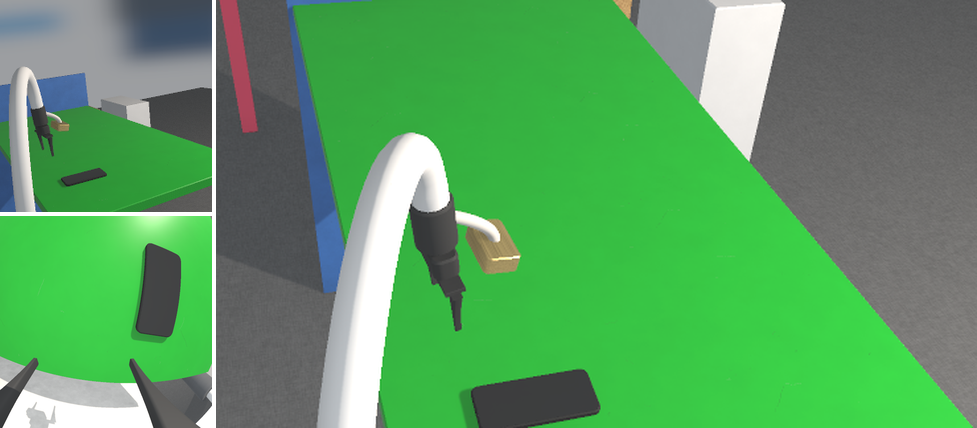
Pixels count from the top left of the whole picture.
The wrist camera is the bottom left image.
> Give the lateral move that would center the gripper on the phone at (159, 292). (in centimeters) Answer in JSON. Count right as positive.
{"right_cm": 10.7}
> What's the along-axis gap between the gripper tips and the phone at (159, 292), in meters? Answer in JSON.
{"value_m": 0.074}
